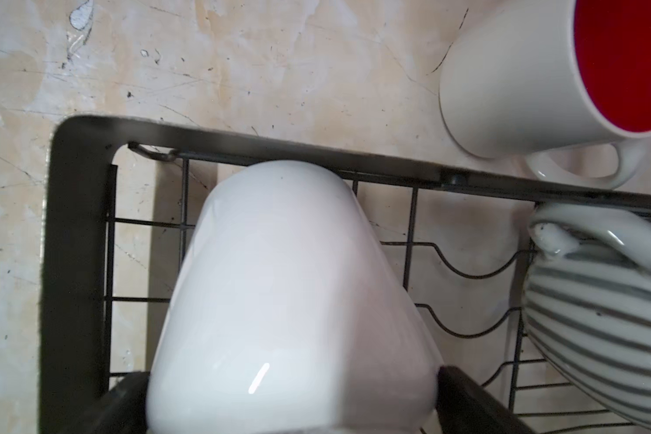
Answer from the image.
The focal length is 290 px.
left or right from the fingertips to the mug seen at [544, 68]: Right
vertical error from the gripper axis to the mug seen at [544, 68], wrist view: Up 8.9 cm
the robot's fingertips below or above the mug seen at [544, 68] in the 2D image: Below
